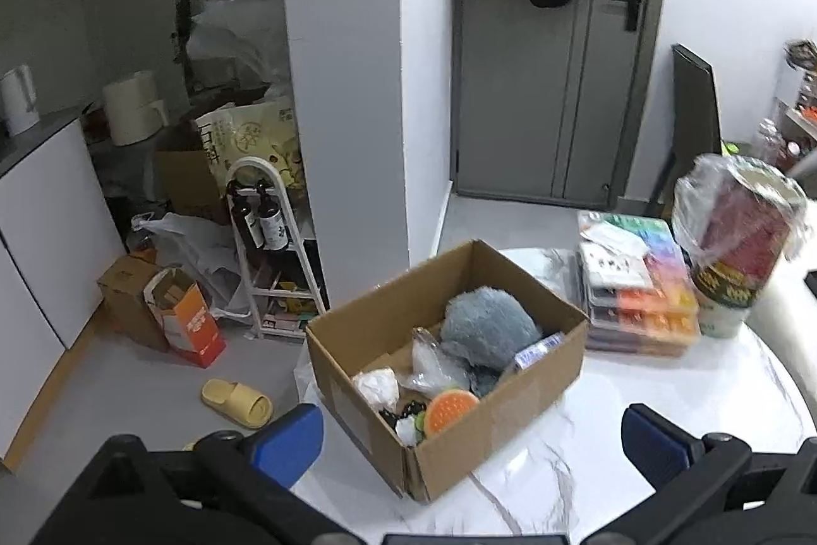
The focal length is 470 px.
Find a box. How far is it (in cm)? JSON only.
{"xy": [479, 444], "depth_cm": 37.0}
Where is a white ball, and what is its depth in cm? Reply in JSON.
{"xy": [376, 385], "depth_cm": 42.1}
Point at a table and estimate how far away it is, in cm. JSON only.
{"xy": [562, 444], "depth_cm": 42.9}
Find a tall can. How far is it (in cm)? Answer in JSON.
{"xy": [738, 248], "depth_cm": 45.8}
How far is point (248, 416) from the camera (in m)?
1.152
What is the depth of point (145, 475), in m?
0.068
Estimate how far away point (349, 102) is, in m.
0.930
